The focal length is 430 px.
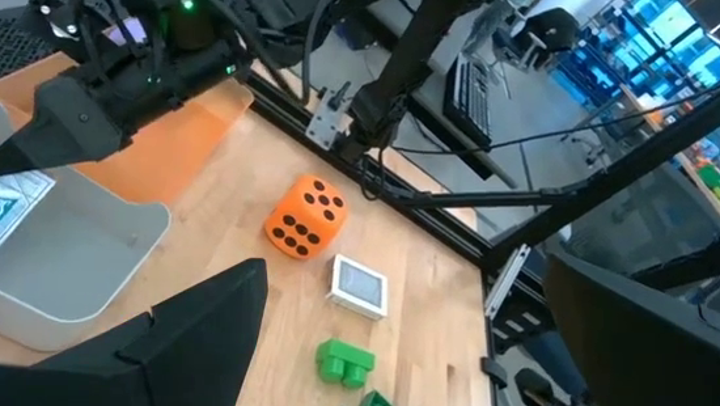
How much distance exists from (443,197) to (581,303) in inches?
27.00

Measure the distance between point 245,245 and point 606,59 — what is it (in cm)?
491.2

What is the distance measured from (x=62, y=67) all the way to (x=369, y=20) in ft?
2.131

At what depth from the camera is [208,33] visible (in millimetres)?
329

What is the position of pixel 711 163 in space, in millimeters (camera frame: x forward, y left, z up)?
(3492, -2957, 336)

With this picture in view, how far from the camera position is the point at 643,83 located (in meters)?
4.220

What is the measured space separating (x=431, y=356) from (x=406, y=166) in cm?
40.1

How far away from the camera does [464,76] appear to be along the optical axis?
1.185 m

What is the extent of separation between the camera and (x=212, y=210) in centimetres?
53.6

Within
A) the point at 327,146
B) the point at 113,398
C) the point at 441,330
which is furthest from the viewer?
the point at 327,146

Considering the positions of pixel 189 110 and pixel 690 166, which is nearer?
pixel 189 110

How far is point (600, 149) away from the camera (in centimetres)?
498.2

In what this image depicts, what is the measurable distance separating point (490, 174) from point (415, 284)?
18.75 inches

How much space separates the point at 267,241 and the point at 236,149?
0.509 ft

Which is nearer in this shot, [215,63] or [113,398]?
[113,398]

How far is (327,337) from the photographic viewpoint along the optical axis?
1.738ft

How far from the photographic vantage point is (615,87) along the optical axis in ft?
14.170

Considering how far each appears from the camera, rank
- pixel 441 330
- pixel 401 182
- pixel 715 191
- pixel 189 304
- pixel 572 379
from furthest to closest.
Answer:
pixel 715 191, pixel 572 379, pixel 401 182, pixel 441 330, pixel 189 304

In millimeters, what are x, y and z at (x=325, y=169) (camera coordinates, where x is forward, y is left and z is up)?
(727, 59, 57)

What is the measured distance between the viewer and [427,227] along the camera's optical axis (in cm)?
80.4

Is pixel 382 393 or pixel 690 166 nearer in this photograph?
pixel 382 393

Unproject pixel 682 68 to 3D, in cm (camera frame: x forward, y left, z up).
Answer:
(400.1, -312.1, 129.9)

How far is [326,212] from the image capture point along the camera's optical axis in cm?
54.0
